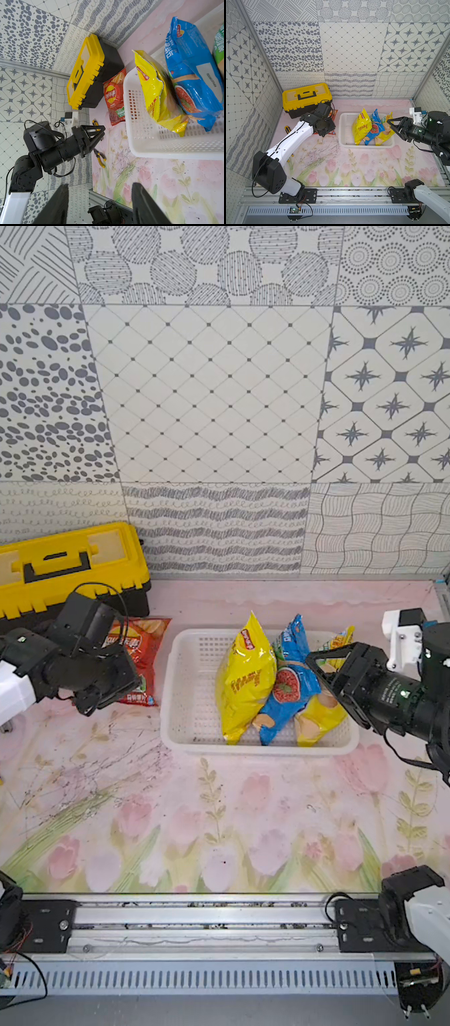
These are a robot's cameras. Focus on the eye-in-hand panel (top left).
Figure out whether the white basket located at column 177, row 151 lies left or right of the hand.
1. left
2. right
2. right
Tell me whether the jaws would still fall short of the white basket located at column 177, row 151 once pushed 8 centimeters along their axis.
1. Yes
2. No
1. Yes
